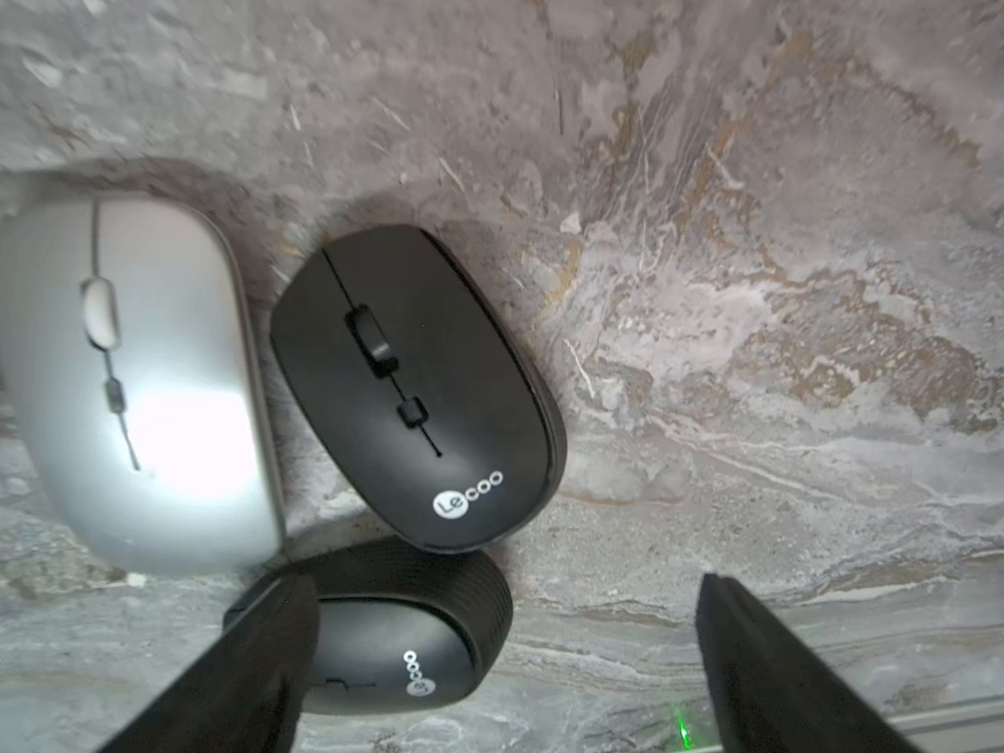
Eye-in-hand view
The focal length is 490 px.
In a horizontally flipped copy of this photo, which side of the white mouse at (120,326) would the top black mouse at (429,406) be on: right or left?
Left.
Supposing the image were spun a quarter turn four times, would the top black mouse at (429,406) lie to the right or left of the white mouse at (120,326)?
Right.
